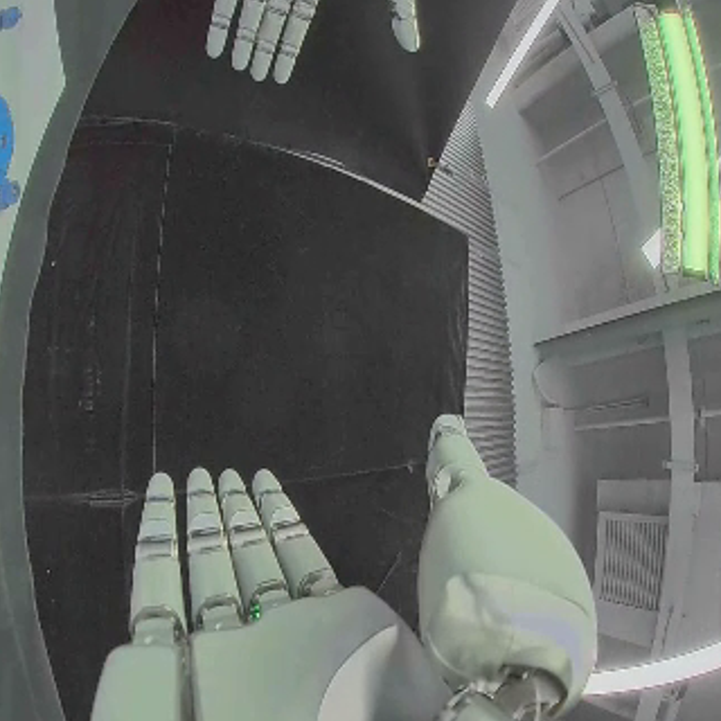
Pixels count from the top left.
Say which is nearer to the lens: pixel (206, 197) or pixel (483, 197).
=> Pixel (206, 197) is closest.
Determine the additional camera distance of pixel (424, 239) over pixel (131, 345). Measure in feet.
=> Roughly 1.5 feet.
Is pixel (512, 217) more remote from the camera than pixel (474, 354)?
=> Yes
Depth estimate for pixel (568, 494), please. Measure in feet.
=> Close to 5.4 feet.
